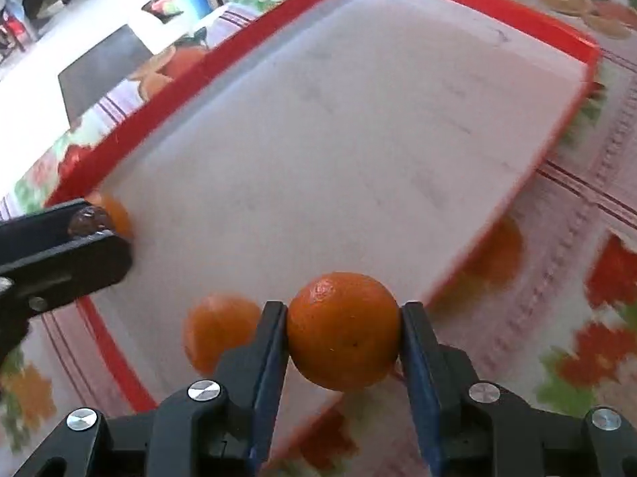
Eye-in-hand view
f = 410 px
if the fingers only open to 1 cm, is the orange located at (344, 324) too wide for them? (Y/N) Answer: Y.
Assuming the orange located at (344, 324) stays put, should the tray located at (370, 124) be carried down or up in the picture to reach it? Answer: Down.
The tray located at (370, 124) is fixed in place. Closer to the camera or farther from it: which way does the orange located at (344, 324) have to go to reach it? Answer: Farther.
